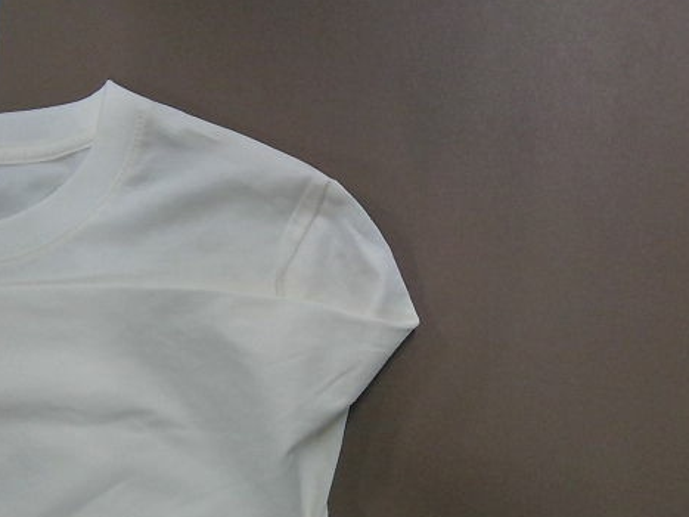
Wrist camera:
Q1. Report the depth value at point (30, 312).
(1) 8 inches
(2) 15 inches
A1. (2)

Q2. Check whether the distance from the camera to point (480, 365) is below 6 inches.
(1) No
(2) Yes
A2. (1)

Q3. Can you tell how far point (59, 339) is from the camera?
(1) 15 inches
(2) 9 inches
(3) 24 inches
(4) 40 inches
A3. (1)

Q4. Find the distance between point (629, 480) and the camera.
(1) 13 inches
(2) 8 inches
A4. (1)

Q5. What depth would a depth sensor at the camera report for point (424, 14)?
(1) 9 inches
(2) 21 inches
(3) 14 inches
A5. (3)

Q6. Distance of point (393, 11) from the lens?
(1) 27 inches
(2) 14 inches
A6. (2)

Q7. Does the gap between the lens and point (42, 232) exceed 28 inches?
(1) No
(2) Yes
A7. (1)

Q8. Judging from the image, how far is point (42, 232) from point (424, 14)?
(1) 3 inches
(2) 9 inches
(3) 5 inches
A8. (2)

